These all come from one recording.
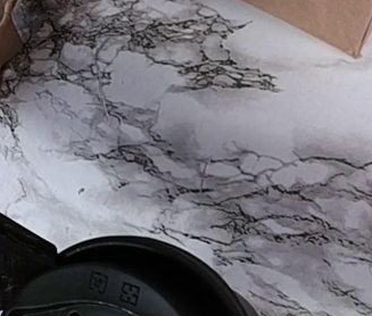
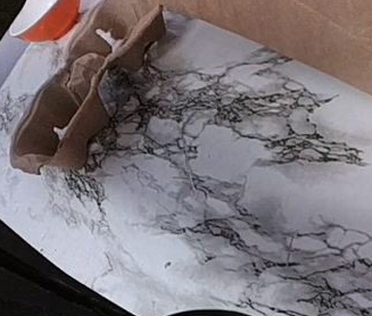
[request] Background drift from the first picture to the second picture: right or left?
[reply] right
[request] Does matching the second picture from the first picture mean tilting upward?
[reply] yes
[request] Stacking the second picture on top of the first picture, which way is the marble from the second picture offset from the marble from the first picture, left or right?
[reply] right
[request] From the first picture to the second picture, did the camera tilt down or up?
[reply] up
